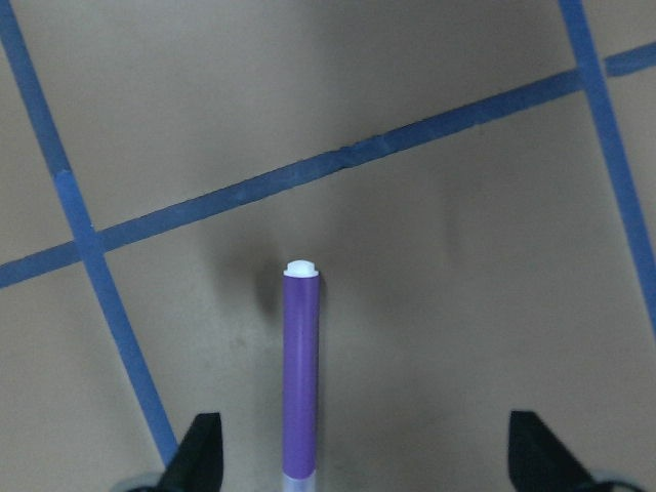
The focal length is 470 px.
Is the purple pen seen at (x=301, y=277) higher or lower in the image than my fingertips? The purple pen seen at (x=301, y=277) is higher in the image.
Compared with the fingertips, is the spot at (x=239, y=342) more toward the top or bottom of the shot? The spot at (x=239, y=342) is nearer the top of the shot than the fingertips.
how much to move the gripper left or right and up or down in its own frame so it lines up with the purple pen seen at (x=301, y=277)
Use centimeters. Move 2.5 centimeters left and 4.0 centimeters up.
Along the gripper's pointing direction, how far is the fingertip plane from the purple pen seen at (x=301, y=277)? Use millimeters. 51 millimeters forward.
